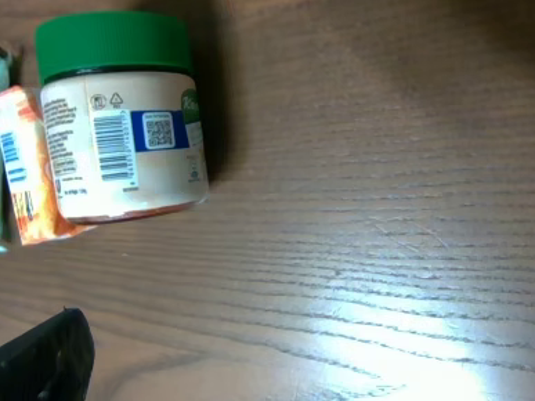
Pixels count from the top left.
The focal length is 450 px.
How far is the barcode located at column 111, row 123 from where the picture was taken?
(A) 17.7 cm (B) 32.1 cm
(A)
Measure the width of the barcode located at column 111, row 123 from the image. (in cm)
1.3 cm
